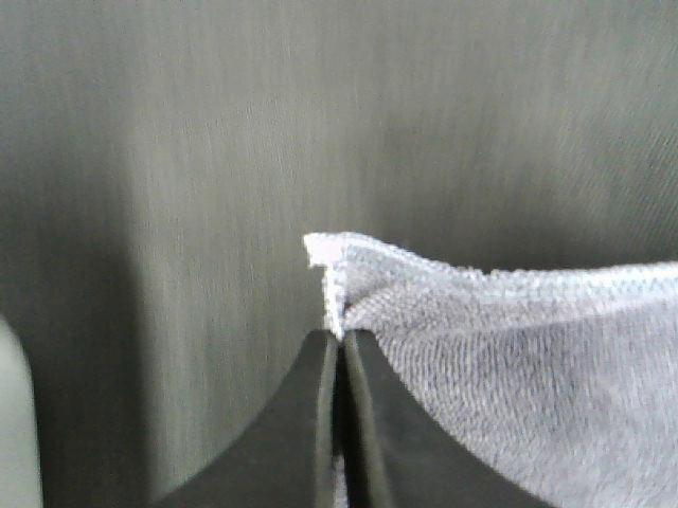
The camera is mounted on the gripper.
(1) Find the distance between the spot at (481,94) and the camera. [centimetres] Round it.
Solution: 22 centimetres.
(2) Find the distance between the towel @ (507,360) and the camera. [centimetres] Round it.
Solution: 17 centimetres.
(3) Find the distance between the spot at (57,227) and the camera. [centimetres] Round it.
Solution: 23 centimetres.
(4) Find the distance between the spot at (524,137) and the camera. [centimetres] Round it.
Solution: 21 centimetres.
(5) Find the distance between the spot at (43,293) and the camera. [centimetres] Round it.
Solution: 22 centimetres.
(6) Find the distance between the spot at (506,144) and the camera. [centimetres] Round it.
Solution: 21 centimetres.
